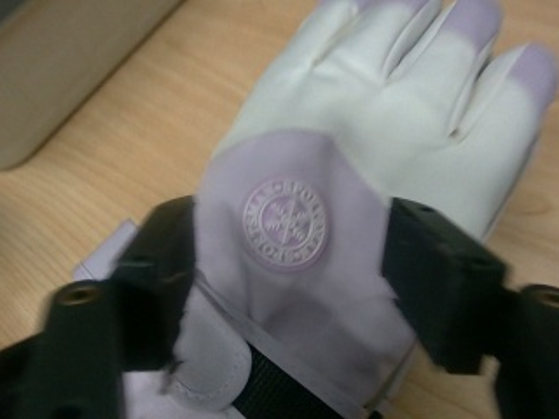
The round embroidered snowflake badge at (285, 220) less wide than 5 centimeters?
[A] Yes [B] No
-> [A] Yes
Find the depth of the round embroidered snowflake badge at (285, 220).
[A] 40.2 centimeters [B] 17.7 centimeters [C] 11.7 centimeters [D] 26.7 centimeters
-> [C] 11.7 centimeters
